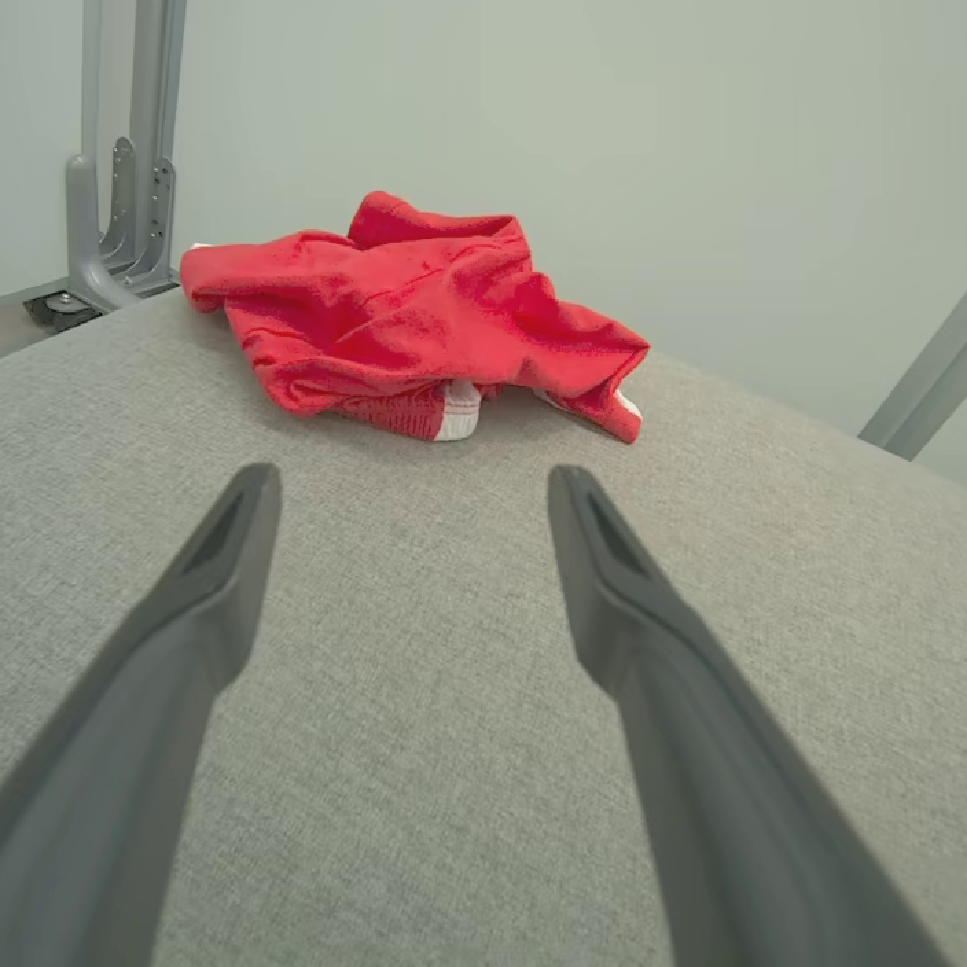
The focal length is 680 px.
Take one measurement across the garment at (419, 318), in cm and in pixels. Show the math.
True size: about 23.4 cm
Edges: (180, 274), (642, 359)
Size in the image = sqrt((642 - 180)^2 + (359 - 274)^2) = 470 px
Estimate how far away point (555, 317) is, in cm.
32.5
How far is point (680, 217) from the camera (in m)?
0.69
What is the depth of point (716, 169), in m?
0.65
